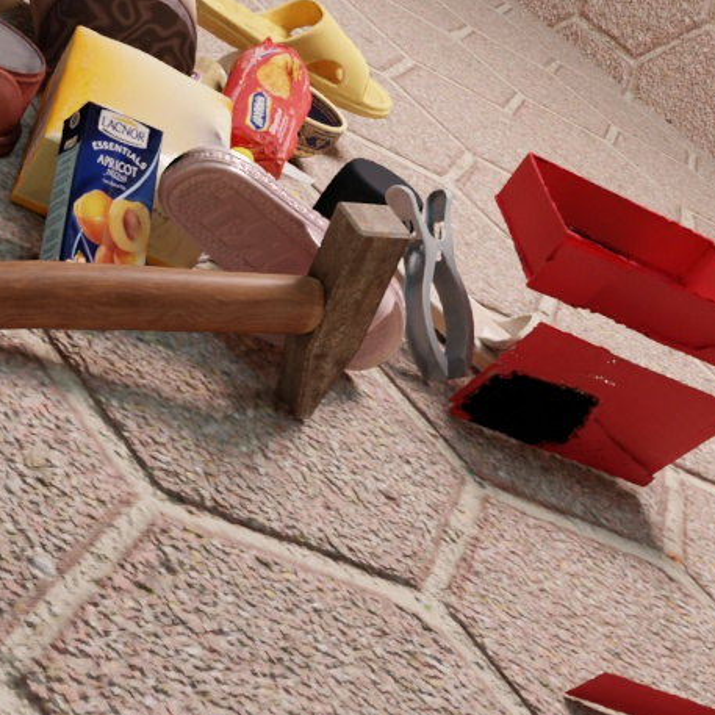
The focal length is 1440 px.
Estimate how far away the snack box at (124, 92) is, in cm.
110.0
